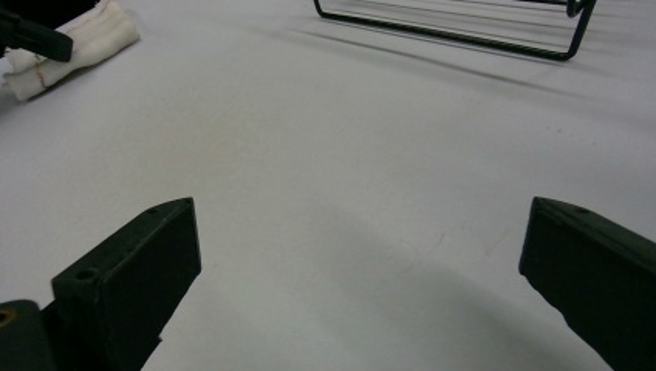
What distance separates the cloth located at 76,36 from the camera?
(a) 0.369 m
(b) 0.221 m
(a)
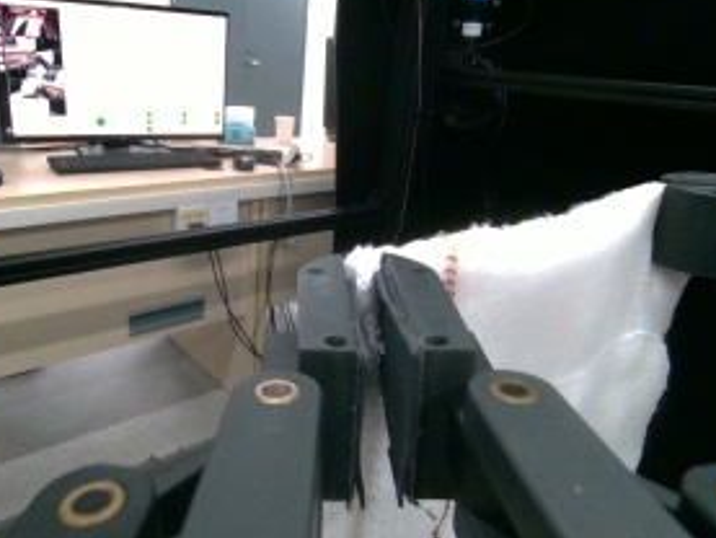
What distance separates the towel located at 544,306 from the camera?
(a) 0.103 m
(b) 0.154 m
(b)
